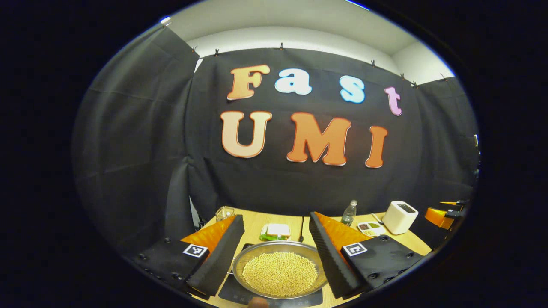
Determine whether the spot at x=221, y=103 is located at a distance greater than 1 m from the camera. no
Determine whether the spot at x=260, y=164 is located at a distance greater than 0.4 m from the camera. yes
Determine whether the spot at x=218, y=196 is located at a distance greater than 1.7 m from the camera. no
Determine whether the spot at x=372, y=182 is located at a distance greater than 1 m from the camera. no
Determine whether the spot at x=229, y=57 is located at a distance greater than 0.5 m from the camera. yes
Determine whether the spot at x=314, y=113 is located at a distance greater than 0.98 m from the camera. no
